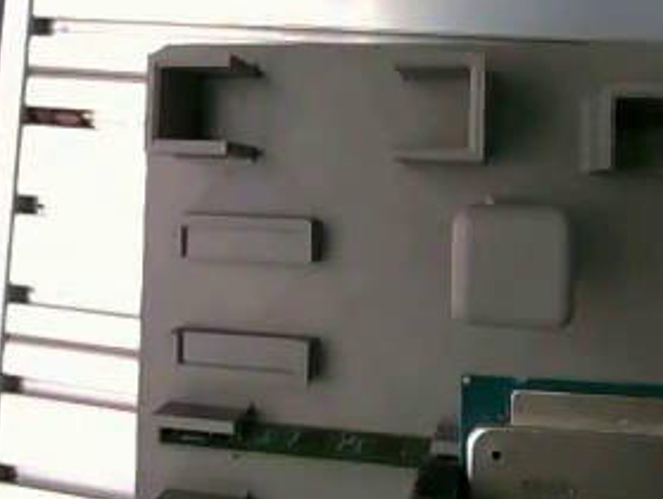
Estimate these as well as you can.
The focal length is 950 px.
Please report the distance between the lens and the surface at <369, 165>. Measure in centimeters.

~36 cm.

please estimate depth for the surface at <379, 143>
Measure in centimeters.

~35 cm.

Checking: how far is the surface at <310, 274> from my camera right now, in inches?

~14 in.

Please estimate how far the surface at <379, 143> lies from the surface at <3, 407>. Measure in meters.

~0.19 m.

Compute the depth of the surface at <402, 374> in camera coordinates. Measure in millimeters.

~359 mm.

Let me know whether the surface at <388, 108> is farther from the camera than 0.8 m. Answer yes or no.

No.

